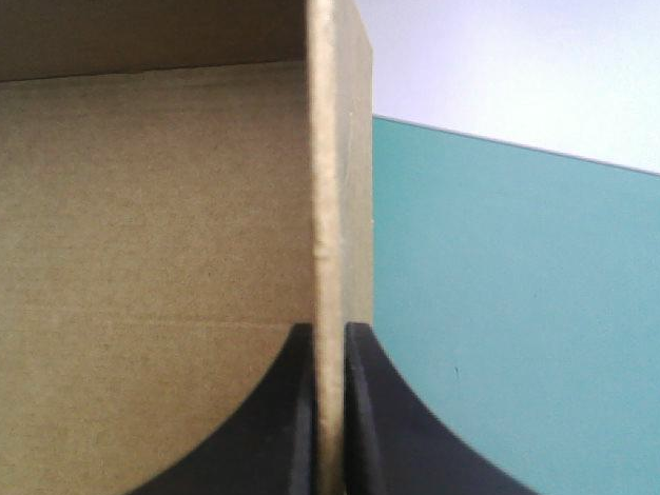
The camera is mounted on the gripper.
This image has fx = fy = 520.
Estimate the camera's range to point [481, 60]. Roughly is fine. About 52 cm.
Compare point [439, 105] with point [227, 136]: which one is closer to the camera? Point [227, 136].
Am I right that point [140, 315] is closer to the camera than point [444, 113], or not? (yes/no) Yes.
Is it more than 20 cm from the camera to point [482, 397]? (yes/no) Yes.
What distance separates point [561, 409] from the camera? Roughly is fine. About 39 cm.
